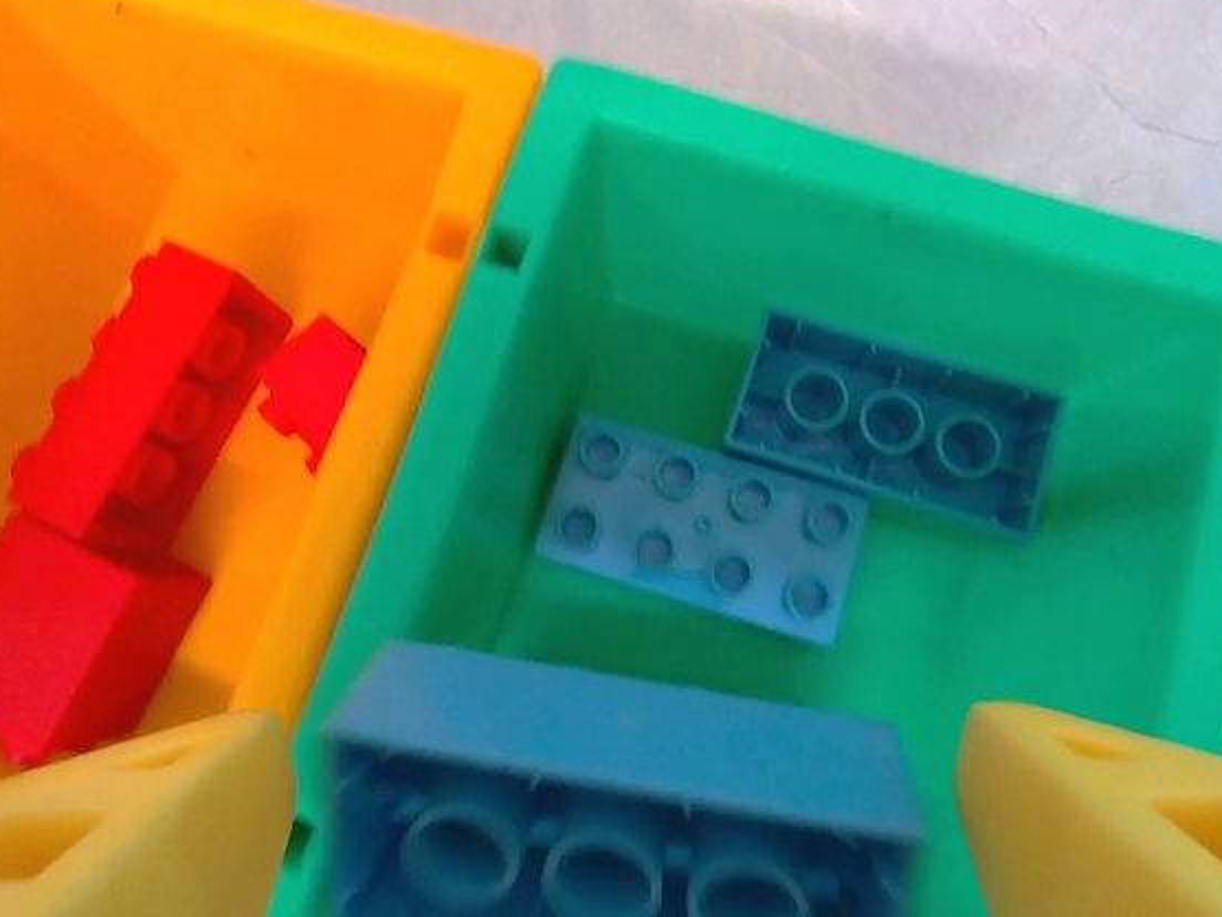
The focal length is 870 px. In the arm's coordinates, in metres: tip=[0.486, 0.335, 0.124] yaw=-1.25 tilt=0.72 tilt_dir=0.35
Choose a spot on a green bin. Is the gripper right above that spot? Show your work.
Green bin: at (640, 205)
Where the gripper would land: (633, 704)
Offset right in the picture ≈ 0.004 m
Offset up in the picture ≈ 0.088 m
Picture right, in the arm's axes = (cos(yaw), sin(yaw)) = (cos(-1.25), sin(-1.25)) = (0.315, -0.949)
Picture up, in the arm's axes = (-sin(yaw), cos(yaw)) = (0.949, 0.315)
Move = offset right × picture right + offset up × picture up = 0.004 × (0.315, -0.949) + 0.088 × (0.949, 0.315) = (0.085, 0.024) m
New position = tip + move = (0.486, 0.335) + (0.085, 0.024) = (0.571, 0.359) m
Distance to move = √(0.085² + 0.024²) = 0.088 m
Lined up (within 0.02 m)? 0.088 ≥ 0.02, so no
